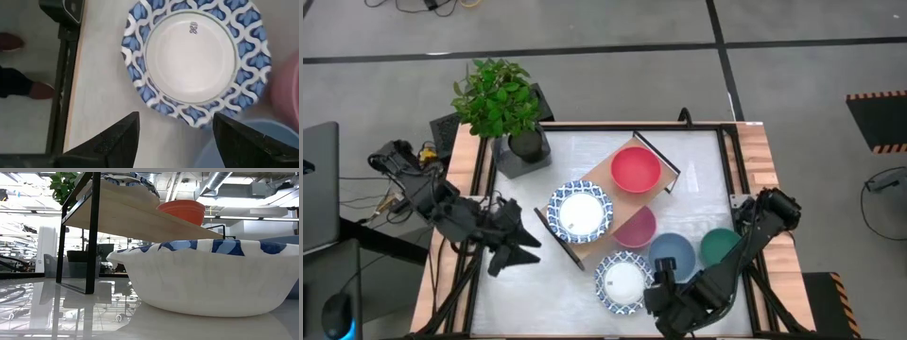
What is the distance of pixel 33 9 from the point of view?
1122mm

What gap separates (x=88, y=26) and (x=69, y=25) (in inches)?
0.93

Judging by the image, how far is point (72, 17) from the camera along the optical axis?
0.21 m

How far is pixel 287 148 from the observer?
60 mm

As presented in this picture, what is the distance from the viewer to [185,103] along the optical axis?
22.1 centimetres

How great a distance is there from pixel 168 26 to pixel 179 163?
0.609ft

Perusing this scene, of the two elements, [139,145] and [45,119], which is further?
[45,119]

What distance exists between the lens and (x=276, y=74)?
24.6 centimetres

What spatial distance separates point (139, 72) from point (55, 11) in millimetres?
110

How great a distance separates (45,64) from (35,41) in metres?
0.15

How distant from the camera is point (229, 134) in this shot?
0.08m

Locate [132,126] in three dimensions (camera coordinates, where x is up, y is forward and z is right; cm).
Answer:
(-2.1, 8.7, -0.8)

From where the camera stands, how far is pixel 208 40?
24.1cm

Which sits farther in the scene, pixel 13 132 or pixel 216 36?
pixel 13 132

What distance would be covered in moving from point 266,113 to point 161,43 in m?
0.18

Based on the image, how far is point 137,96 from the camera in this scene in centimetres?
23.5

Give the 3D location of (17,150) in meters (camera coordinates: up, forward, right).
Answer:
(-0.410, 1.120, -0.816)

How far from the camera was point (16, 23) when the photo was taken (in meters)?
1.12

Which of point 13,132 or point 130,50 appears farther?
point 13,132

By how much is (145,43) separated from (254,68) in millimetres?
143

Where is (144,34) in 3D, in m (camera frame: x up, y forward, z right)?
(0.059, 0.212, -0.005)
